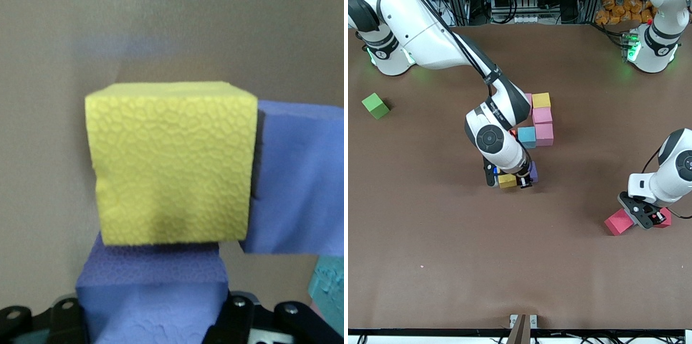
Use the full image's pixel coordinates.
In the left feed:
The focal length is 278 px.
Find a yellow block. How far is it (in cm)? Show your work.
Pixel: (170, 163)
Edge pixels: (93, 165), (253, 161)
Span in pixels = √((253 - 93)² + (165 - 161)²) = 160 px
Actual span ≈ 5.7 cm
Distance = focal length · actual span / span in pixels = 278 · 5.7 / 160 = 9.9 cm
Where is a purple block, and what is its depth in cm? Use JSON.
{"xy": [153, 298], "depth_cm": 11.0}
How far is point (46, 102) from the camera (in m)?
0.150
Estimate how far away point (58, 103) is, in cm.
15.0
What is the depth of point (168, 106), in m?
0.091
